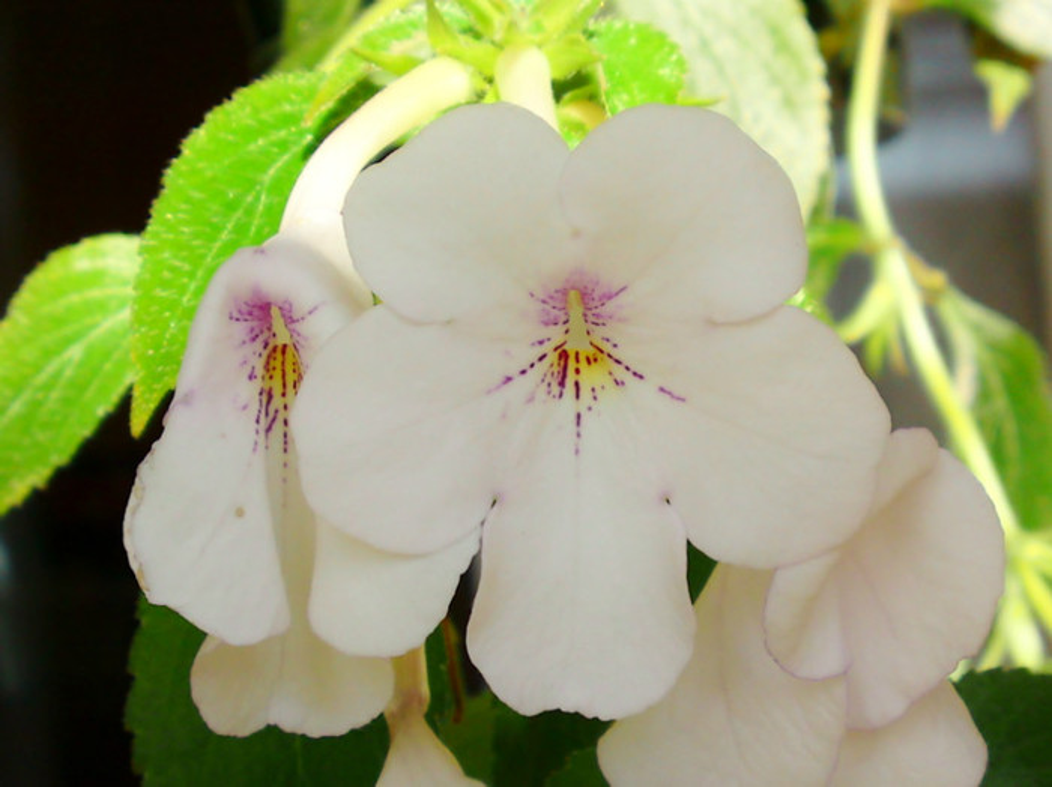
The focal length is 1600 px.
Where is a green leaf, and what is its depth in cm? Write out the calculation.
Position in the image: (214, 217)
Endpoints: (133, 430), (286, 75)
Size in the image = √((286 - 133)² + (430 - 75)²) = 387 px
Real size ≈ 2.8 cm
Depth = focal length × real size / size in the image = 1600 × 2.8 / 387 = 11.6 cm
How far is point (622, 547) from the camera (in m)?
0.09
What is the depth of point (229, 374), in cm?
9.3
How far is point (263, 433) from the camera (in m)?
0.10
